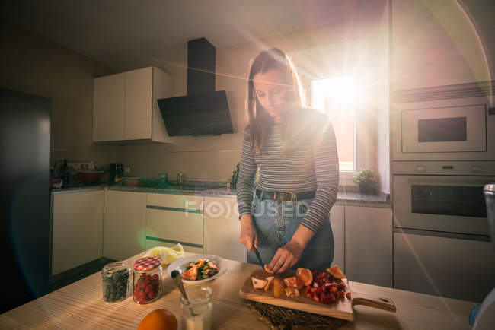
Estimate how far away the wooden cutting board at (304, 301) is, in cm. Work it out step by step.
Endpoints: (245, 279), (396, 310)
Actual span ≈ 38.3 cm
Span in the image = √((396 - 245)² + (310 - 279)²) = 154 px
Focal length ≈ 210 px
Distance = focal length × actual span / span in the image = 210 × 38.3 / 154 = 52.2 cm
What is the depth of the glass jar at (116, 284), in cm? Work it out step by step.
Endpoints: (116, 261), (116, 302)
Actual span ≈ 11.5 cm
Span in the image = 302 - 261 = 41 px
Distance = focal length × actual span / span in the image = 210 × 11.5 / 41 = 58.9 cm
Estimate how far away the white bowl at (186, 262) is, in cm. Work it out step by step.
Endpoints: (166, 271), (227, 266)
Actual span ≈ 22.6 cm
Span in the image = √((227 - 166)² + (271 - 266)²) = 61 px
Distance = focal length × actual span / span in the image = 210 × 22.6 / 61 = 77.8 cm
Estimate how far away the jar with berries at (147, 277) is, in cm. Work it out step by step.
Endpoints: (147, 256), (146, 304)
Actual span ≈ 13.6 cm
Span in the image = √((147 - 146)² + (304 - 256)²) = 48 px
Distance = focal length × actual span / span in the image = 210 × 13.6 / 48 = 59.5 cm
